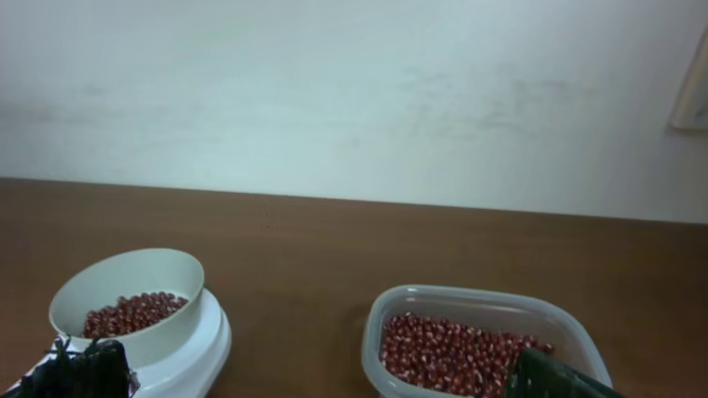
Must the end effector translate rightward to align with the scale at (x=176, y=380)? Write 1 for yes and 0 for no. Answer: 0
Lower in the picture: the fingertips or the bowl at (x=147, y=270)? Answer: The fingertips.
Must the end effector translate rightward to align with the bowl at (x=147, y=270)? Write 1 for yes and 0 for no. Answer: 0
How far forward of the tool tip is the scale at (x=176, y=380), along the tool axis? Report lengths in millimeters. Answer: 159 mm.
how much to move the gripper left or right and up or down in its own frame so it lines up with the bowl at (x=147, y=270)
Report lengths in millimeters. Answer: Left: 172 mm; down: 132 mm.
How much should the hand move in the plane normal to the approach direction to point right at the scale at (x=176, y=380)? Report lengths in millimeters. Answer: Left: 118 mm; down: 175 mm.
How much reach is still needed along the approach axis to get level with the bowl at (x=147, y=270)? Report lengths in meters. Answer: 0.253 m.
